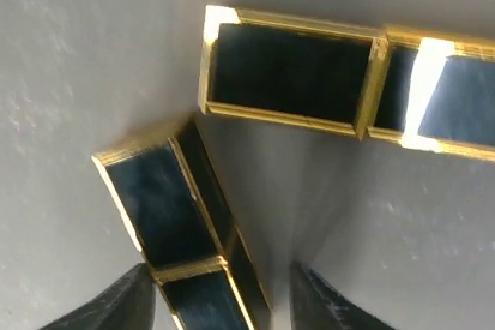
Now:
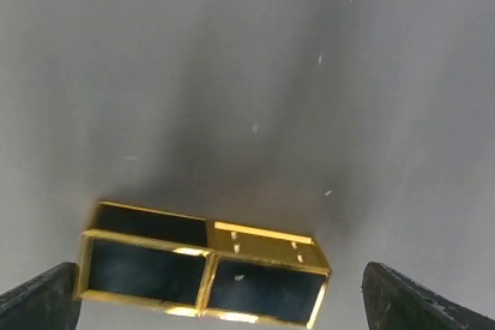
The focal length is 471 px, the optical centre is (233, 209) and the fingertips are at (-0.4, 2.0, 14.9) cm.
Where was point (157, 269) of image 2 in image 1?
[304, 67]
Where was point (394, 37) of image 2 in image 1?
out of view
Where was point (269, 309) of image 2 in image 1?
[462, 130]
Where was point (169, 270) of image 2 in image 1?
[321, 68]
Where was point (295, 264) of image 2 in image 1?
out of view
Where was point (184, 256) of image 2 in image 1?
[344, 43]
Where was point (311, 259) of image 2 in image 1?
out of view
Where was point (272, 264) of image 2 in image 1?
[472, 54]
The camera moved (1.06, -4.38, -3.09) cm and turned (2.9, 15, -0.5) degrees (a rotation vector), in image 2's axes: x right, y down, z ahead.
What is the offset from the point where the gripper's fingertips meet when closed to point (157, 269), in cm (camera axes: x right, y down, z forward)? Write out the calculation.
In image 1: (304, 67)
Lens distortion: small
Without the rotation = (304, 67) rotated by (-2.9, -15, 0.5) degrees = (181, 93)
Shift in y = 93 - 269 = -176 px
Pixels from centre = 93 - 209 = -116 px
Depth = (focal length * move down - pixels from centre * move ahead) / shift = (471 * (-4.38) - (-116) * (-3.09)) / (-176) = (-2062.98 - 358.44) / (-176) = -2421.42 / (-176) = 13.8 cm
Right of the camera = (x - centre x) * depth / focal length = (157 - 233) * 13.8 / 471 = -2.2 cm
Down from the camera = (y - centre y) * depth / focal length = (269 - 209) * 13.8 / 471 = 1.8 cm
Offset = (right, down, depth) - fingertips = (-2.2, 1.8, 13.8) - (-0.4, 2.0, 14.9) = (-1.8, -0.2, -1.1) cm
Is that point where the fingertips would close? yes
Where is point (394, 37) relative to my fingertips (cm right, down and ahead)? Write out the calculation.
In image 1: out of view, so can't triangulate
Depth by eye ≈ 13.8 cm
Right of the camera = (x - centre x) * depth / focal length = (394 - 233) * 13.8 / 471 = 4.7 cm
Down from the camera = (y - centre y) * depth / focal length = (37 - 209) * 13.8 / 471 = -5.0 cm
Offset = (right, down, depth) - fingertips = (4.7, -5.0, 13.8) - (-0.4, 2.0, 14.9) = (5.1, -7.0, -1.1) cm
Is that point where the fingertips would close? no
